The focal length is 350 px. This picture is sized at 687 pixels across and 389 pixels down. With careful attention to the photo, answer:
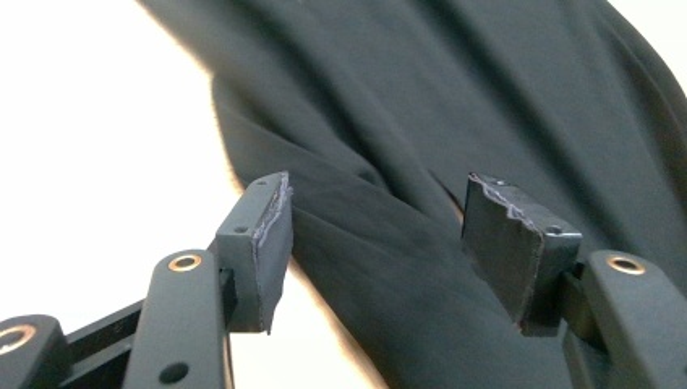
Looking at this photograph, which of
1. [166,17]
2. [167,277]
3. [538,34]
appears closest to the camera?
[167,277]

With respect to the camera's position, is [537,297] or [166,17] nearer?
[537,297]

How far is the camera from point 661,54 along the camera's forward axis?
0.287 m

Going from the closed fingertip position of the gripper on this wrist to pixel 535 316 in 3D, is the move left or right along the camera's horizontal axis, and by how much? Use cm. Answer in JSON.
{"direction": "right", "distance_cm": 3.1}

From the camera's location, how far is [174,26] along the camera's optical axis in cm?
15.9

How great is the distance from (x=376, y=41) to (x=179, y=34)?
0.106 metres

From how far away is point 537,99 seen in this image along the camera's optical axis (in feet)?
0.760

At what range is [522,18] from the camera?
25.3cm

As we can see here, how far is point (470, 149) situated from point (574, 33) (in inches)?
6.01

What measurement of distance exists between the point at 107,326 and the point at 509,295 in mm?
83

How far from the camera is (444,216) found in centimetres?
18.2

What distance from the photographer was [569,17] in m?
0.272

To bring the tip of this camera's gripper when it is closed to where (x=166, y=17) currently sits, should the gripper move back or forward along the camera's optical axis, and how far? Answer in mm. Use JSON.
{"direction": "forward", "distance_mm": 48}

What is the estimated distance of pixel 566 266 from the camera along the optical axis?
0.235ft

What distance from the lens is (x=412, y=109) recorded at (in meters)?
0.203

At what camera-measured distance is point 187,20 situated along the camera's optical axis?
0.159m

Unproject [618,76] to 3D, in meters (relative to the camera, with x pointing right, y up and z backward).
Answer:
(0.212, 0.091, -0.270)

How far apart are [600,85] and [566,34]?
0.046 meters

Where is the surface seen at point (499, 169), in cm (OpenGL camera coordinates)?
(9.6, 1.6, -21.6)

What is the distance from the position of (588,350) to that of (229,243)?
7.0 centimetres

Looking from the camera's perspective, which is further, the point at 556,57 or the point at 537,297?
the point at 556,57

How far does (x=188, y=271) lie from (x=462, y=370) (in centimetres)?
14.4

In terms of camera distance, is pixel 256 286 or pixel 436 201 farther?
pixel 436 201

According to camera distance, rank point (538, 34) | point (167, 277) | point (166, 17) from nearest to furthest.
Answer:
point (167, 277) → point (166, 17) → point (538, 34)

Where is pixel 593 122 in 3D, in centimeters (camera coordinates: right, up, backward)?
(17.9, 5.2, -24.9)

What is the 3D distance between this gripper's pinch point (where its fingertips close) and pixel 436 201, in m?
0.081

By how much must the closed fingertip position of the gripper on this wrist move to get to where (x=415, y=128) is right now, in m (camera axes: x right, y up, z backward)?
(0.031, 0.039, -0.089)
